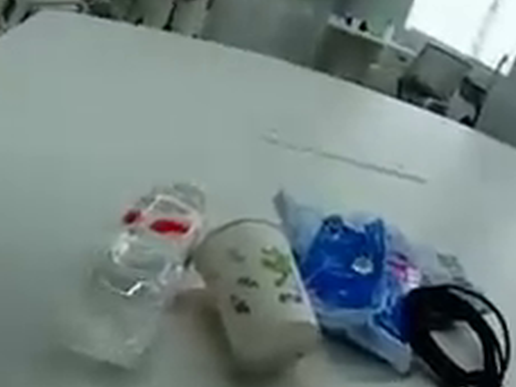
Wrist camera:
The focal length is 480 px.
- How wide do my fingers need to spread to hold the paper cup? Roughly is fine. Write numbers in words.
- fifty-four millimetres
- Need depth of the paper cup from the camera. Roughly is fine. Write numbers in words.
- two hundred ninety-three millimetres
- Tell me the distance from the viewpoint to the plastic bottle. Roughly is fine. Write numbers in words.
- two hundred seventy-seven millimetres
- how long is the thing, the paper cup
Roughly is fine. Write numbers in words.
- ninety-six millimetres
